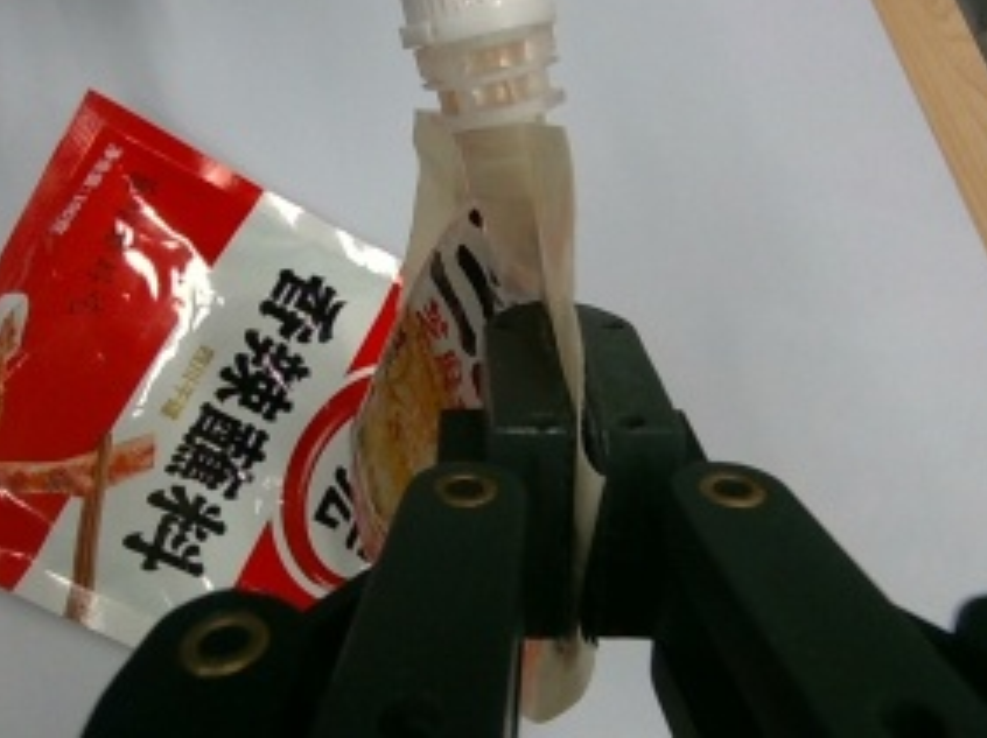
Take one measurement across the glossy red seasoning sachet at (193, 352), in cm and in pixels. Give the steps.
Actual span ≈ 15.2 cm
Opposite edges: (52, 609), (278, 198)
Apparent span = √((278 - 52)² + (609 - 198)²) = 469 px
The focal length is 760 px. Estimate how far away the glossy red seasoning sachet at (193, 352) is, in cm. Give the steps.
Distance from the camera = focal length × actual span / apparent span = 760 × 15.2 / 469 = 24.6 cm
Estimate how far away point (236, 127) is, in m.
0.289
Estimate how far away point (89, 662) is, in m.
0.232
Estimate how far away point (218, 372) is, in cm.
25.4
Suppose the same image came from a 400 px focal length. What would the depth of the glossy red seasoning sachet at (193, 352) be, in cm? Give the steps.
Distance from the camera = focal length × actual span / apparent span = 400 × 15.2 / 469 = 13.0 cm
